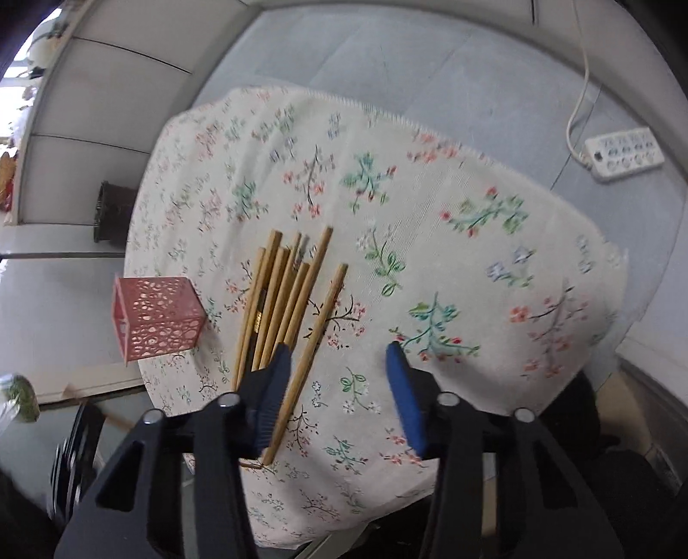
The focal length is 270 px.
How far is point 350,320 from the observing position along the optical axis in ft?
0.618

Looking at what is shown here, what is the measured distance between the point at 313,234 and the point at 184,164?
10.17 inches

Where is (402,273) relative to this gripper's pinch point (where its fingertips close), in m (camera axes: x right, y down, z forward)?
(0.039, -0.043, 0.038)

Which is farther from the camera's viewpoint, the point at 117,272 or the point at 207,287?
the point at 117,272

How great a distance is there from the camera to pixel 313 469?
0.689 feet

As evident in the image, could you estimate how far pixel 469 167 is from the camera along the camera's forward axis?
0.143 metres

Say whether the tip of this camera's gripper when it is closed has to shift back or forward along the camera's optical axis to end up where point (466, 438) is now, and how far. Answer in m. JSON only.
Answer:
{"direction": "back", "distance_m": 0.071}

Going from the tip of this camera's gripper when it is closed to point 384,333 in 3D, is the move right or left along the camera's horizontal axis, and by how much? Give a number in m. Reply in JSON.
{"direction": "right", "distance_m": 0.029}

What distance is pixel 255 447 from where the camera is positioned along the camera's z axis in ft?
0.217

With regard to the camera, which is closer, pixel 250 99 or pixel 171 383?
pixel 250 99

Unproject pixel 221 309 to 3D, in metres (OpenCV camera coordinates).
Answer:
(-0.127, 0.027, 0.264)

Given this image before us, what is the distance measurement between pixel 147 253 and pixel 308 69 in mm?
599

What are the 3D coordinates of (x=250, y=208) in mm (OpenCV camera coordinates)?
(-84, -73, 235)

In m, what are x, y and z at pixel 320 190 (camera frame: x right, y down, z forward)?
(-0.014, -0.073, 0.196)

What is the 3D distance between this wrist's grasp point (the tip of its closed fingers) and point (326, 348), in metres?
0.072

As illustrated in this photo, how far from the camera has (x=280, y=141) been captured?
0.212m

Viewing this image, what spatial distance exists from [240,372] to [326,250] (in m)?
0.155

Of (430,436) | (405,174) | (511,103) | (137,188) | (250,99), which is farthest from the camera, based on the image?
(137,188)

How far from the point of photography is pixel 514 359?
0.422 ft

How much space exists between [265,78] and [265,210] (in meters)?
0.710

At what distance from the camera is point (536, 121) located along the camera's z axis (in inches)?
11.55

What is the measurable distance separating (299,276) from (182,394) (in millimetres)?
309

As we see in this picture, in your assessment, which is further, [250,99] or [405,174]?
[250,99]

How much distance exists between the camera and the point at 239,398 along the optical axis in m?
0.079

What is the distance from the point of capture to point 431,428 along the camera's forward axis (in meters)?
0.068

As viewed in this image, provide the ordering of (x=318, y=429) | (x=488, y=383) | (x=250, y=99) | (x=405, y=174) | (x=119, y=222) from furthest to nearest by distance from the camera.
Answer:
1. (x=119, y=222)
2. (x=250, y=99)
3. (x=318, y=429)
4. (x=405, y=174)
5. (x=488, y=383)

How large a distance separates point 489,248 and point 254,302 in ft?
0.632
